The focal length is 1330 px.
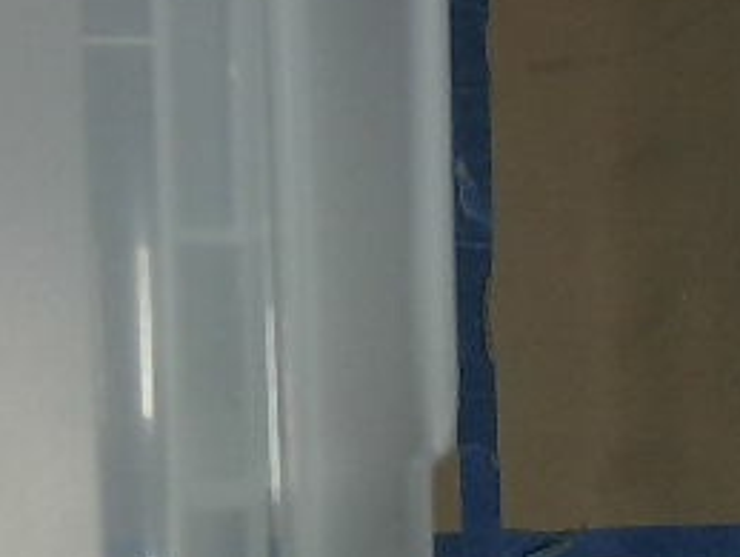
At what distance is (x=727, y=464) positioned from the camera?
0.325 m

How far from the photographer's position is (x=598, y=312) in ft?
1.061

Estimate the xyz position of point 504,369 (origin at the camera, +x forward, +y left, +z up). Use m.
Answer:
(0.327, -0.033, -0.023)

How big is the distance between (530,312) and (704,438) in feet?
0.177

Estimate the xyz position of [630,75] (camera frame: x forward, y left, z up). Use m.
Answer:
(0.316, -0.063, 0.049)

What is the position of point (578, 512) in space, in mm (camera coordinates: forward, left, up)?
(329, -52, -59)

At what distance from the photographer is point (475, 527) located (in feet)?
1.088

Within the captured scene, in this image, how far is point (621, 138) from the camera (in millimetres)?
318

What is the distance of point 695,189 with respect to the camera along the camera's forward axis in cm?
31.8

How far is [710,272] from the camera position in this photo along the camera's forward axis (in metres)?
0.320

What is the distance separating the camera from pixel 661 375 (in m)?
0.324

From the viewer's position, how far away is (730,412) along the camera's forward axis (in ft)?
1.063

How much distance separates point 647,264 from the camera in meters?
0.321

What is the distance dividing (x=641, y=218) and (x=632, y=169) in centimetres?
1.2
